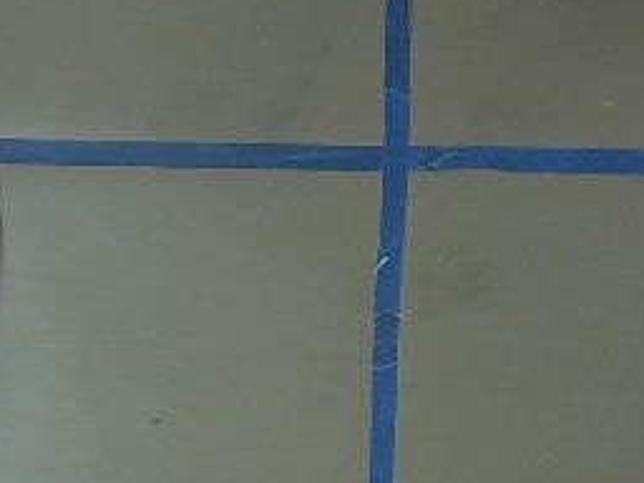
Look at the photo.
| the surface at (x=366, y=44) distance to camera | 46 cm |
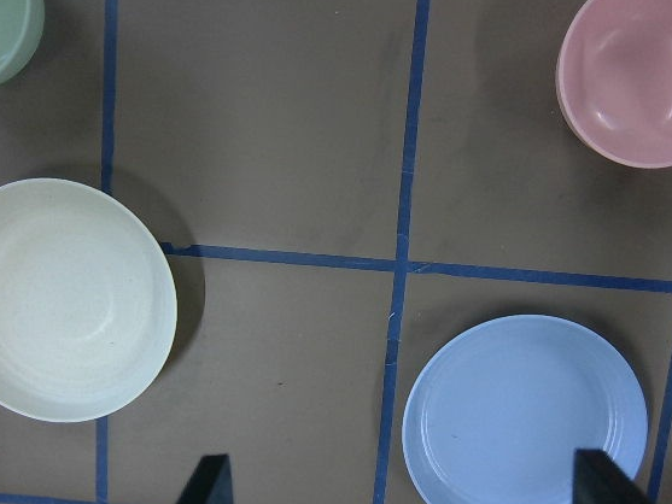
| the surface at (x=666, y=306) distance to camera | 45 cm |
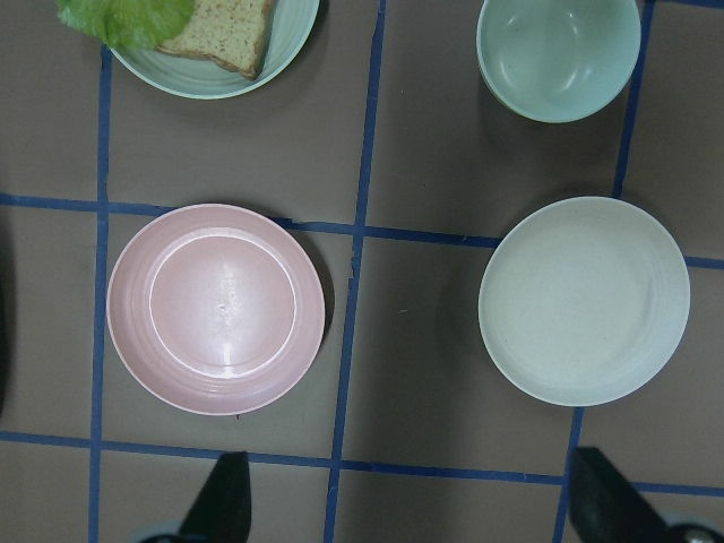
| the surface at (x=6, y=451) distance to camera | 53 cm |
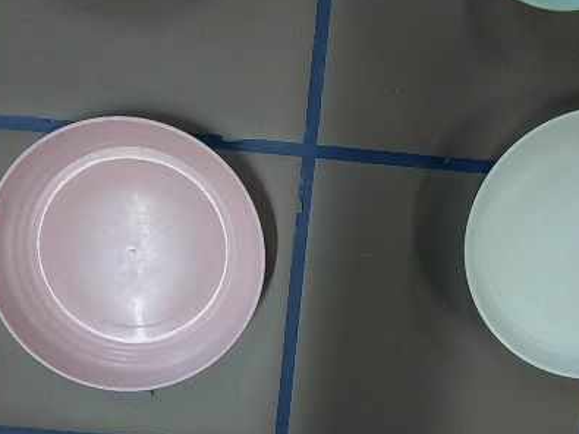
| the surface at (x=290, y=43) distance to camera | 49 cm |
